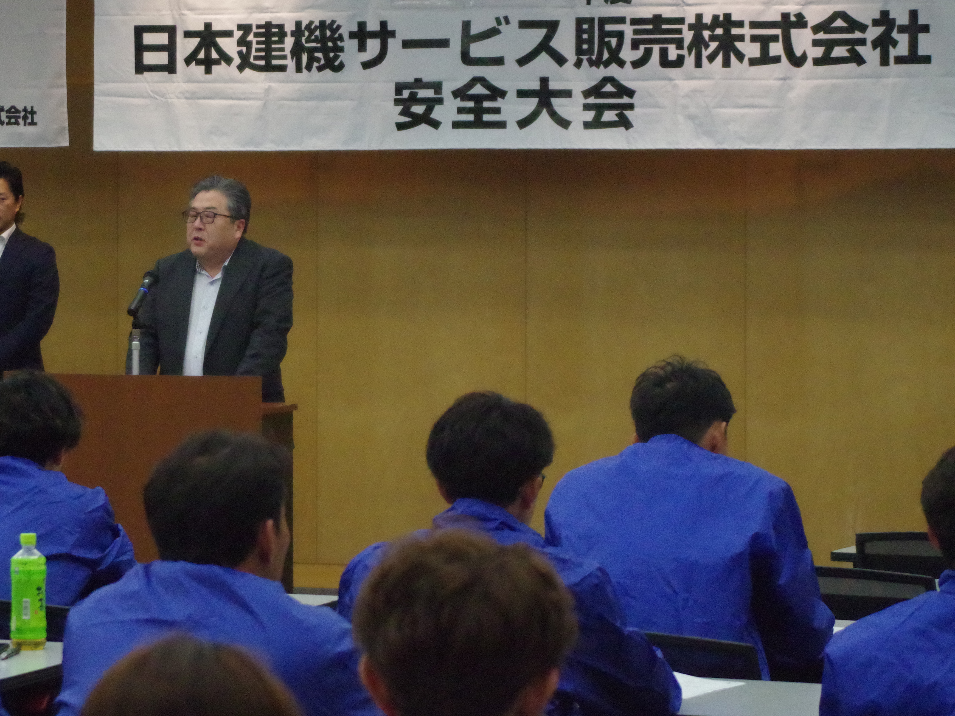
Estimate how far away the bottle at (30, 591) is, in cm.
800.0
